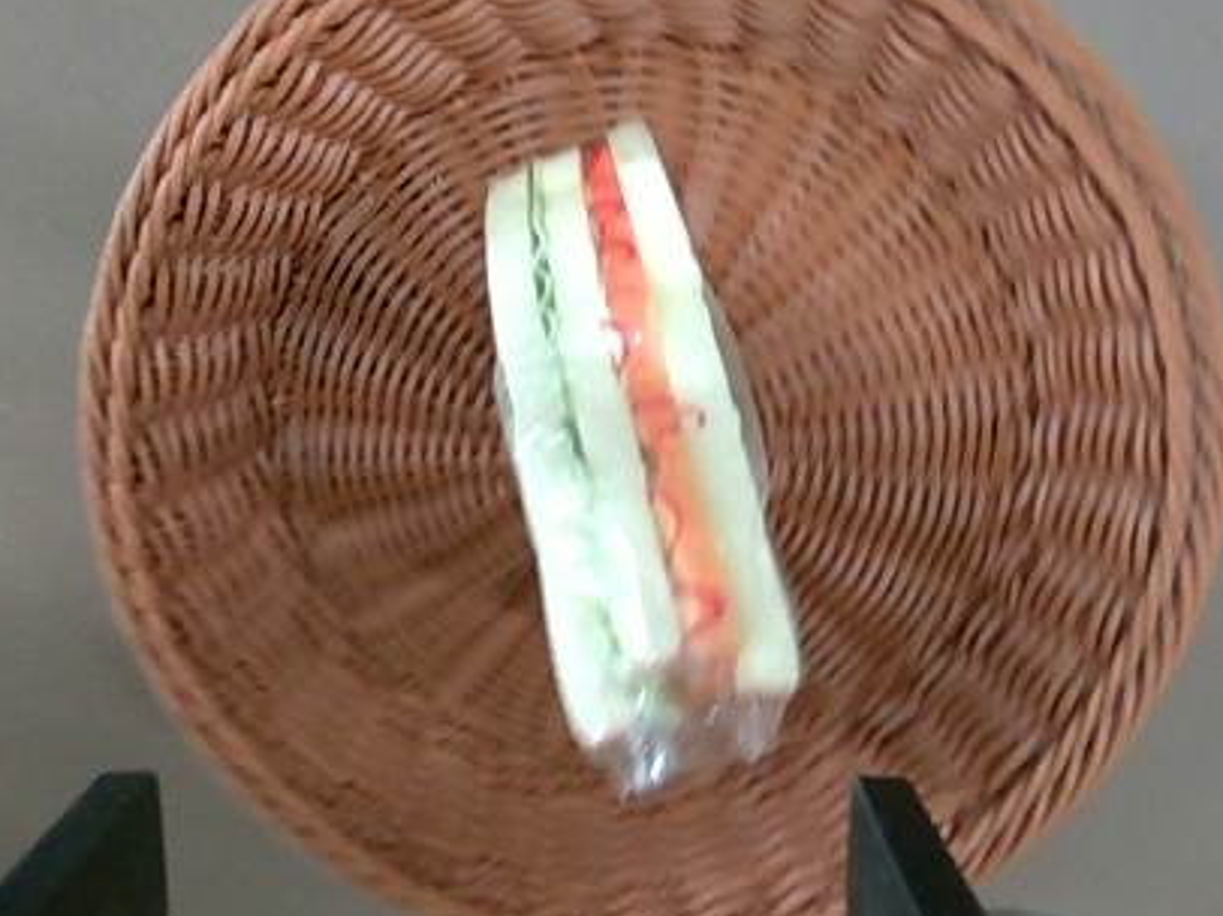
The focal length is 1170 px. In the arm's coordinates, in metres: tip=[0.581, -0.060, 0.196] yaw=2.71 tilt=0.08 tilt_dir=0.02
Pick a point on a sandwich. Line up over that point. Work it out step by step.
Sandwich: pixel (631, 465)
Going straight down, the gripper lands at: (566, 606)
Gap right in the image ≈ 0.012 m
Gap up in the image ≈ 0.026 m
Image right, in the arm's axes = (cos(yaw), sin(yaw)) = (cos(2.71), sin(2.71)) = (-0.908, 0.418)
Image up, in the arm's axes = (-sin(yaw), cos(yaw)) = (-0.418, -0.908)
Move = gap right * image right + gap up * image up = 0.012 * (-0.908, 0.418) + 0.026 * (-0.418, -0.908) = (-0.022, -0.019) m
Goal = tip + move = (0.581, -0.060) + (-0.022, -0.019) = (0.559, -0.079) m
Length of the move = sqrt((-0.022)^2 + (-0.019)^2) = 0.029 m
Lined up before the move (within 0.02 m)? 0.029 >= 0.02, so no
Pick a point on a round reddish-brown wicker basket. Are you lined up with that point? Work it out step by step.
Round reddish-brown wicker basket: pixel (266, 589)
Going straight down, the gripper lands at: (566, 606)
Gap right in the image ≈ -0.099 m
Gap up in the image ≈ -0.032 m
Image right, in the arm's axes = (cos(yaw), sin(yaw)) = (cos(2.71), sin(2.71)) = (-0.908, 0.418)
Image up, in the arm's axes = (-sin(yaw), cos(yaw)) = (-0.418, -0.908)
Move = gap right * image right + gap up * image up = -0.099 * (-0.908, 0.418) + (-0.032) * (-0.418, -0.908) = (0.103, -0.012) m
Goal = tip + move = (0.581, -0.060) + (0.103, -0.012) = (0.684, -0.072) m
Length of the move = sqrt(0.103^2 + (-0.012)^2) = 0.104 m
Lined up (within 0.02 m)? 0.104 >= 0.02, so no
